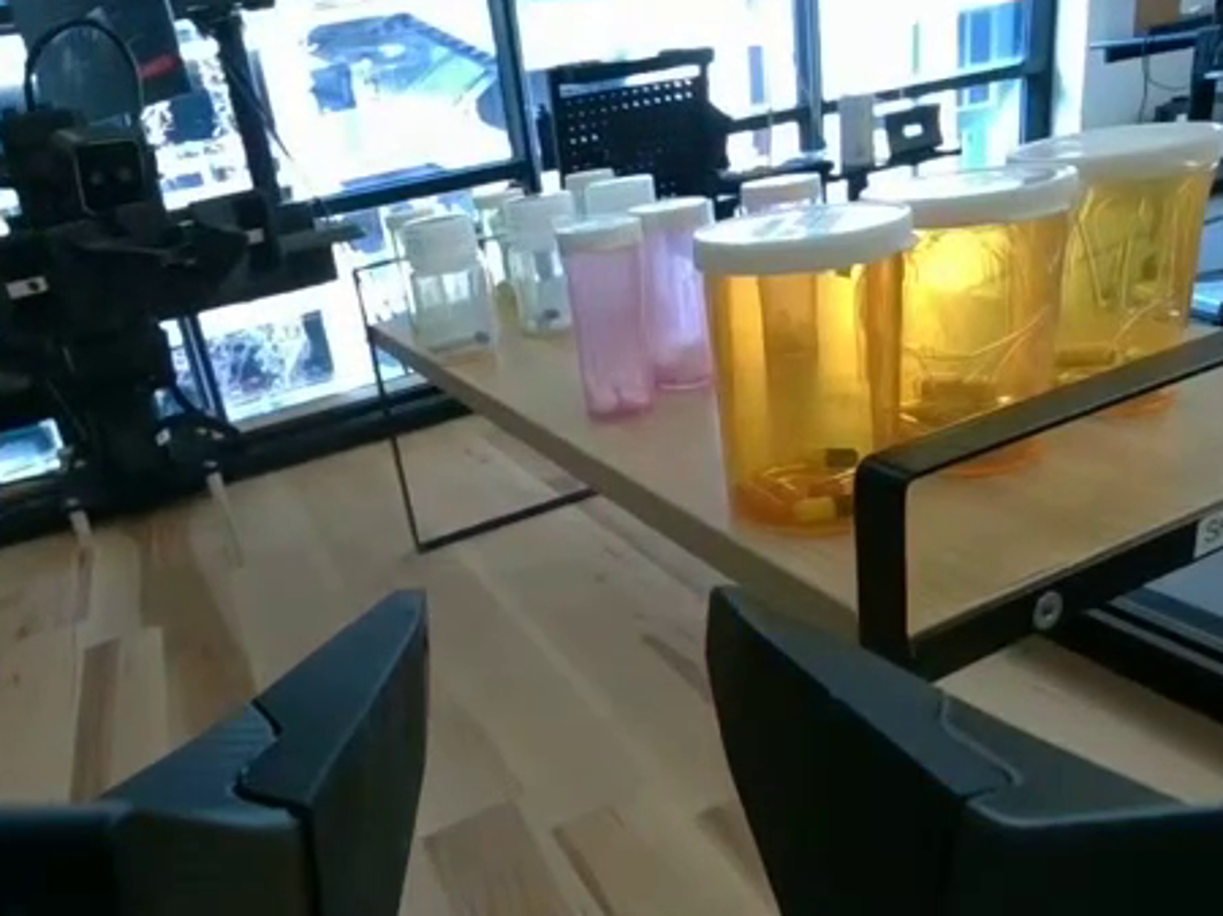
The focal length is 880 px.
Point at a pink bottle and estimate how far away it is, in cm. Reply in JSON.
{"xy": [599, 240], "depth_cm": 26.6}
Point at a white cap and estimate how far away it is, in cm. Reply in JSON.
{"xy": [822, 237], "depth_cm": 17.7}
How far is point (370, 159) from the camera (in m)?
2.490
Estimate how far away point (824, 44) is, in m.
4.456
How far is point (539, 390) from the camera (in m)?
0.336
